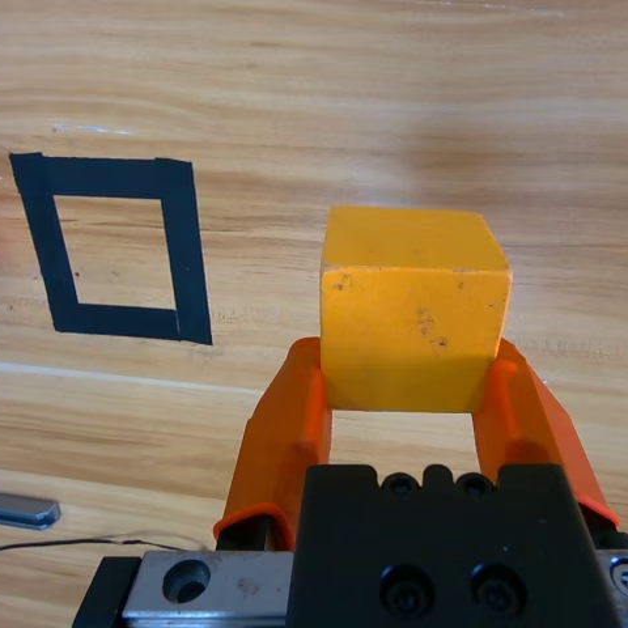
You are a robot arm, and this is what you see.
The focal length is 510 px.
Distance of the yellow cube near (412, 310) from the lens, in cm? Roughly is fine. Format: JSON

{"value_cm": 12}

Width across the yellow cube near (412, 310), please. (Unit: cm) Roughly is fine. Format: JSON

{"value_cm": 4}

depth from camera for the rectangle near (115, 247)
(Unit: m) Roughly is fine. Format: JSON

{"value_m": 0.28}

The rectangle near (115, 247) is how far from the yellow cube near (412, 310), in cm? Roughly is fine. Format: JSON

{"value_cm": 22}

